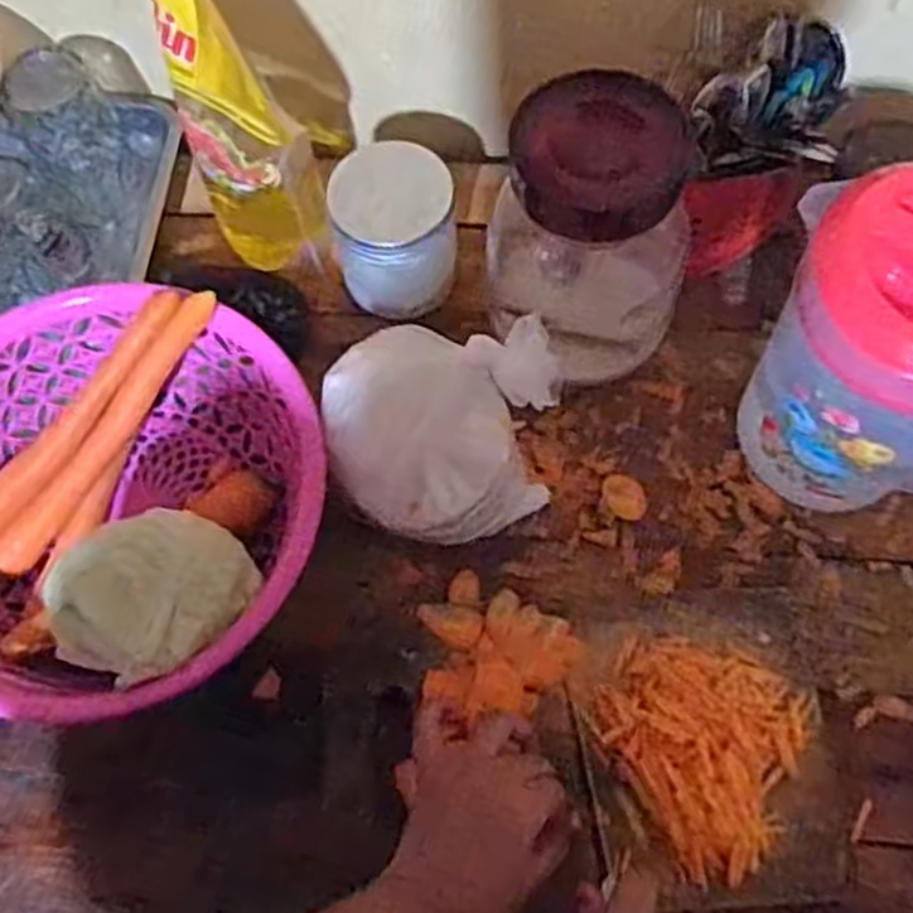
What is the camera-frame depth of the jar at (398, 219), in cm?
69.7
